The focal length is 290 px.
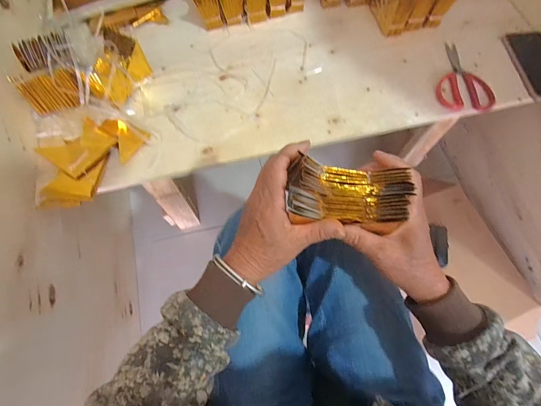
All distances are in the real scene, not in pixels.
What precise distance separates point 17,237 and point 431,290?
533 mm

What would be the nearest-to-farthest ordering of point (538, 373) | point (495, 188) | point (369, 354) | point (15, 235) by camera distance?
1. point (538, 373)
2. point (369, 354)
3. point (15, 235)
4. point (495, 188)

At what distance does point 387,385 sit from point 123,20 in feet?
2.561

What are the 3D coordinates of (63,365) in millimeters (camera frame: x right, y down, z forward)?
(-330, 259, 468)

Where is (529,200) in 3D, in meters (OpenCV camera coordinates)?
(0.626, -0.006, 0.709)

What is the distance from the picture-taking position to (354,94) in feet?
1.770

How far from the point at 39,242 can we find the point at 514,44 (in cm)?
94.7

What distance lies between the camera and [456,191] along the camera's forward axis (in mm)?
803

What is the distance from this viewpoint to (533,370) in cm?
26.5

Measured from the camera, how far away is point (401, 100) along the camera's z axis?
1.742ft

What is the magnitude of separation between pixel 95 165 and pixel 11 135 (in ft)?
0.402

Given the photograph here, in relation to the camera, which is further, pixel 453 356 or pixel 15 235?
pixel 15 235

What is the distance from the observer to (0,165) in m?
0.413

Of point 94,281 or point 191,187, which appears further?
point 191,187

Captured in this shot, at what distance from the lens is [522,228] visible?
2.451 ft

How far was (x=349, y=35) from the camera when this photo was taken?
598 millimetres

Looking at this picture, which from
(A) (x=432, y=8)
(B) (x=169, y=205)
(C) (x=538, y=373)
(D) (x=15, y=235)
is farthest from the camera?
(B) (x=169, y=205)

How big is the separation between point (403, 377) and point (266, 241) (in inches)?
9.95

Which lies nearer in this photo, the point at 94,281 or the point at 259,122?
the point at 259,122

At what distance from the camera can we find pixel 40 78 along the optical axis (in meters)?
0.463

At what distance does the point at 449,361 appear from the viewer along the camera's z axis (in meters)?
0.274

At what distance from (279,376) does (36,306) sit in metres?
0.366

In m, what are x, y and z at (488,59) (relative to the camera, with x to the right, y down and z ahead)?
(0.426, -0.280, 0.574)
